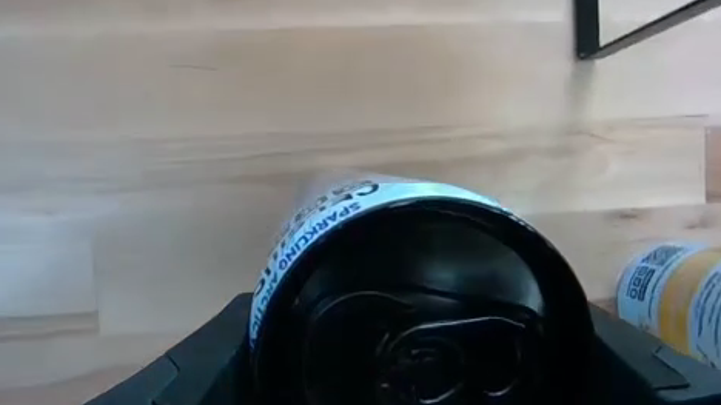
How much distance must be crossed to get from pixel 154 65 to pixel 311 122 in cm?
7.1

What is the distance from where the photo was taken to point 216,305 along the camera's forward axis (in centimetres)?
21.8

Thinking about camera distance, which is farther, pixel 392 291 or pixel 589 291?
pixel 589 291

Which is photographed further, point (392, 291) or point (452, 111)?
point (452, 111)

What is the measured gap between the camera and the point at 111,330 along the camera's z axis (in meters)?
0.213

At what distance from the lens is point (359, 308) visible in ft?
0.248

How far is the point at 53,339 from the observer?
0.210m

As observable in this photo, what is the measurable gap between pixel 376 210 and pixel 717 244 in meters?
0.239

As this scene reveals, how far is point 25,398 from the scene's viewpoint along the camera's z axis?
0.209 metres

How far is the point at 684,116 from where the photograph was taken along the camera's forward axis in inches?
9.44

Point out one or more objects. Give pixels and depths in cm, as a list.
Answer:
- sparkling-drink can [418,342]: 7.6 cm

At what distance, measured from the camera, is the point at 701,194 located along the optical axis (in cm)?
24.2

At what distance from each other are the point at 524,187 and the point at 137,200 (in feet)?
0.566

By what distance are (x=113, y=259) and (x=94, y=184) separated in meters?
0.033

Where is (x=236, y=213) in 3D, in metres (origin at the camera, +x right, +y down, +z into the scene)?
(-0.055, 0.005, 0.218)

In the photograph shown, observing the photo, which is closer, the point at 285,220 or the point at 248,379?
the point at 248,379

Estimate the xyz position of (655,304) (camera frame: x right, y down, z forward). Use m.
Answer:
(0.129, 0.045, 0.220)

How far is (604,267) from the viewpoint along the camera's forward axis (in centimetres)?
23.8
